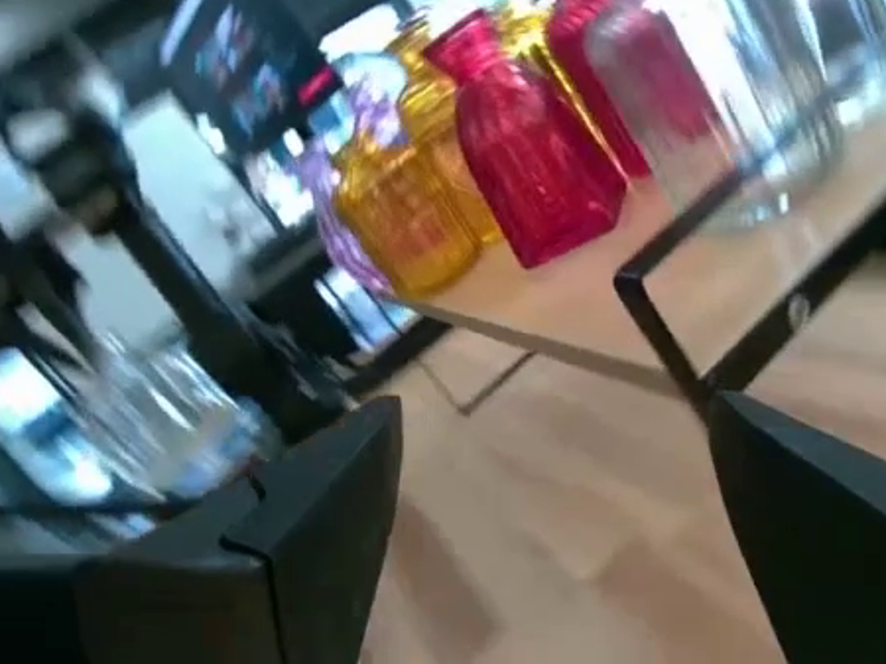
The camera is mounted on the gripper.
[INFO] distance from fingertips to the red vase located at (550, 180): 195 mm
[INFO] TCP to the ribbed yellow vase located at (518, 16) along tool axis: 322 mm
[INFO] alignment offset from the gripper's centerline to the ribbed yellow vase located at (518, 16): 1 mm to the right, 87 mm up
